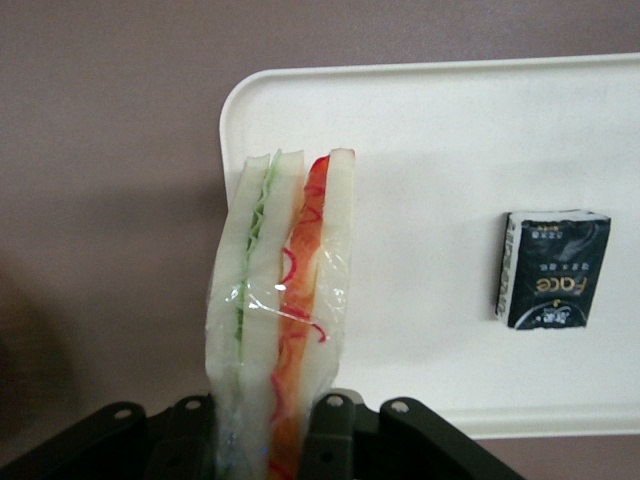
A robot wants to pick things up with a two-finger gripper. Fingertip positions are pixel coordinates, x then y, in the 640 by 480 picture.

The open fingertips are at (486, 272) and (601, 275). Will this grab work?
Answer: Yes

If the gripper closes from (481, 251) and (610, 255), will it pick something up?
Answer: Yes

